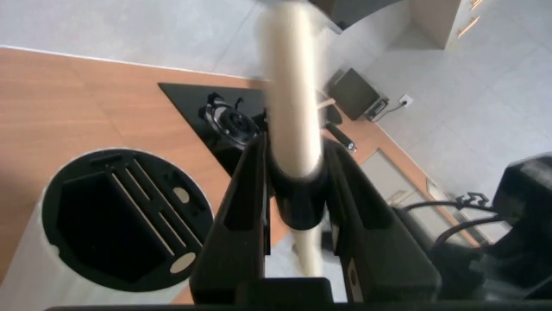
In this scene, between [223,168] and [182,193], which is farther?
[223,168]

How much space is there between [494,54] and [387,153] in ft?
2.74

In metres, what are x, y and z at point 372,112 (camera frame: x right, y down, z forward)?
(0.627, -0.299, 1.791)

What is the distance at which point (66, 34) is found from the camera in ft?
1.88

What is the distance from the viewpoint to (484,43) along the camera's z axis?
1641 mm

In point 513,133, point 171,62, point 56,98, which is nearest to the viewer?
point 56,98

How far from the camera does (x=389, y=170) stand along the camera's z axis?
1.65 metres

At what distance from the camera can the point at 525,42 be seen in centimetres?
155.1

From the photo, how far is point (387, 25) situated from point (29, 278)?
6.126ft

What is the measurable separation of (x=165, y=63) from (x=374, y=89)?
4.128ft

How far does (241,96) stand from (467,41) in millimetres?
1525

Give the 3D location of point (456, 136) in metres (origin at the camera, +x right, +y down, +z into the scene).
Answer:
(1.178, -0.152, 1.795)

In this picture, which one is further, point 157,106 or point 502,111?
point 502,111

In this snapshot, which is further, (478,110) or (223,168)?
(478,110)

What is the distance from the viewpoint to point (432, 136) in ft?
6.11

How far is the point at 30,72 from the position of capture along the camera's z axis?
49.8 centimetres

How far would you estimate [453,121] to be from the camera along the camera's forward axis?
5.876ft

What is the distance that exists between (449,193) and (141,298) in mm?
2082

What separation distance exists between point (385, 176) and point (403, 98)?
0.62 m

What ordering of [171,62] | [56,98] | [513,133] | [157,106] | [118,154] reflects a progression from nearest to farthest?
[118,154] → [56,98] → [157,106] → [171,62] → [513,133]

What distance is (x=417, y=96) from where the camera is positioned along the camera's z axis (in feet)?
6.14

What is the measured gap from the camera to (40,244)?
171 millimetres

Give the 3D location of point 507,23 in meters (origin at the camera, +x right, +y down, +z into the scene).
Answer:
(1.326, -0.769, 1.574)
